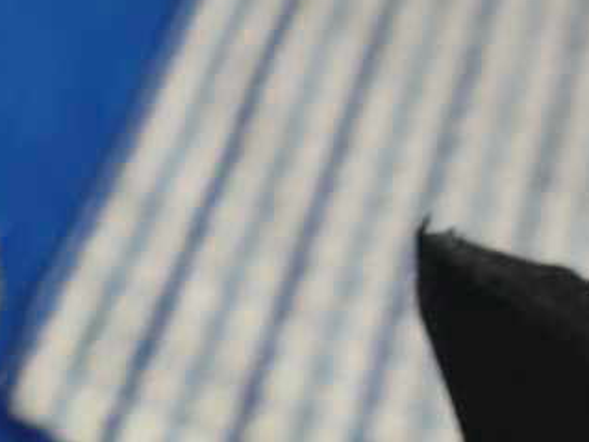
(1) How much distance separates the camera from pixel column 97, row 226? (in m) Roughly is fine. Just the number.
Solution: 0.30
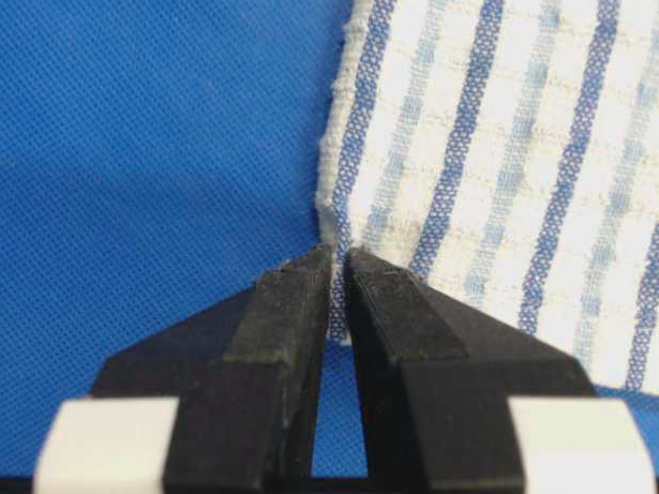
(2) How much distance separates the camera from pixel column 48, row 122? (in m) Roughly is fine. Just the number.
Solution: 0.15
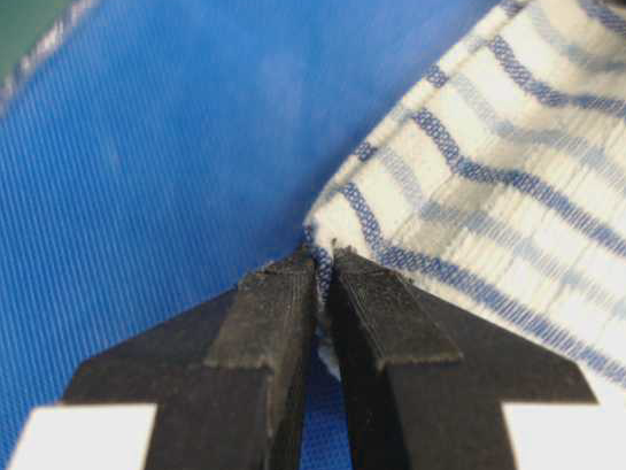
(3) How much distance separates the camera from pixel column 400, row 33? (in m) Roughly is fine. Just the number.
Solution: 0.18
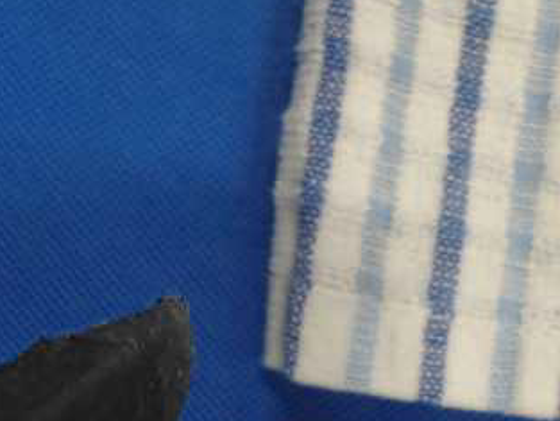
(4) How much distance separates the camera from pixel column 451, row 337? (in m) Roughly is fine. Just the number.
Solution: 0.20
